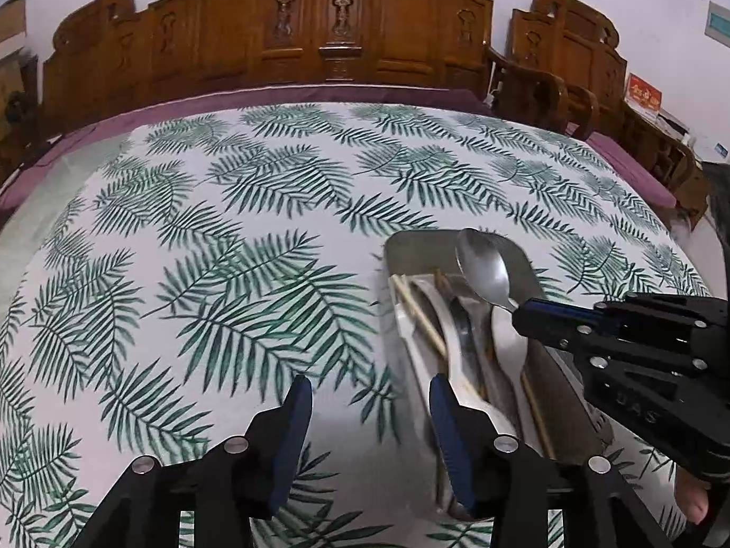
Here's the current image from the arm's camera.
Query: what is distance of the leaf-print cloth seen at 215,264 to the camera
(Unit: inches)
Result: 11.3 inches
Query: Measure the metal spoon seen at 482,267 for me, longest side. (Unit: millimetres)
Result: 54 millimetres
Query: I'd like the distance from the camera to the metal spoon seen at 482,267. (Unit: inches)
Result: 7.2 inches
